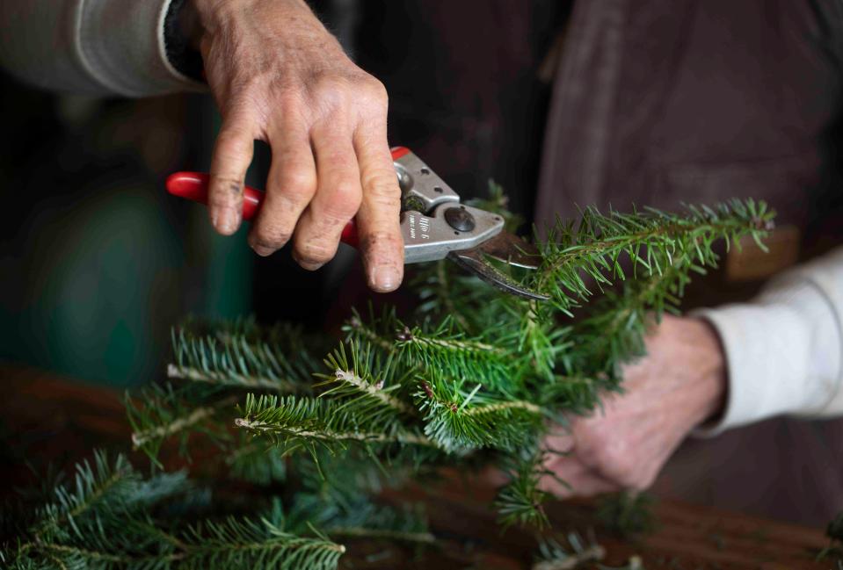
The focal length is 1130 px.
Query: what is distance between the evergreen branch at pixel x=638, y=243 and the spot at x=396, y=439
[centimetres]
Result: Approximately 17.9 centimetres.
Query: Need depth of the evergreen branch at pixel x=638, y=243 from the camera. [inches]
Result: Roughly 23.6 inches from the viewpoint.
